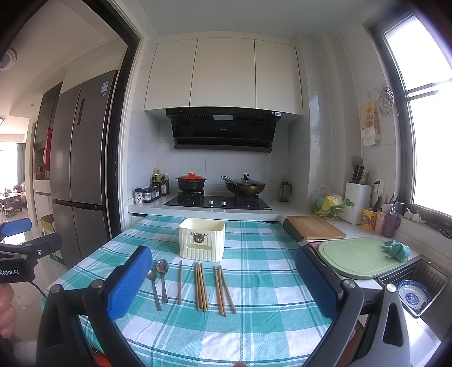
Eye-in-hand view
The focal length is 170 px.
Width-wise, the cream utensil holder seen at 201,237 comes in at 16.3 cm.
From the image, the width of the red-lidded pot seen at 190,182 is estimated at 20.3 cm.
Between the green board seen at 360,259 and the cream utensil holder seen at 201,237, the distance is 58.2 cm.
